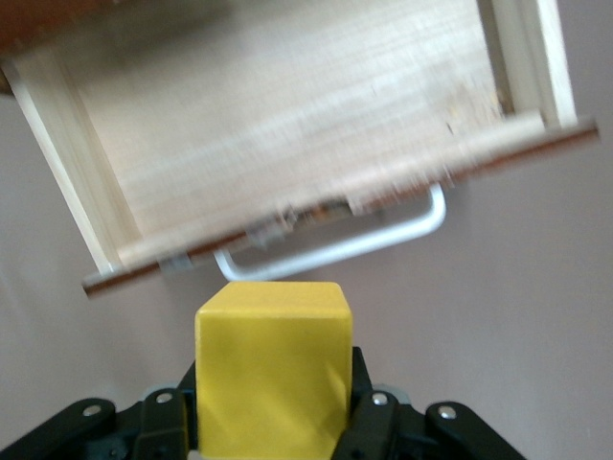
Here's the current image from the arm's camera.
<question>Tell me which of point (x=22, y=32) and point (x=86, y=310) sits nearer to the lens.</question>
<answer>point (x=22, y=32)</answer>
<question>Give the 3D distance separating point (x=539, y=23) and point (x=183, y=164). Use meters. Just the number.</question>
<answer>0.254</answer>
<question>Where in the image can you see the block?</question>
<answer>(x=271, y=369)</answer>
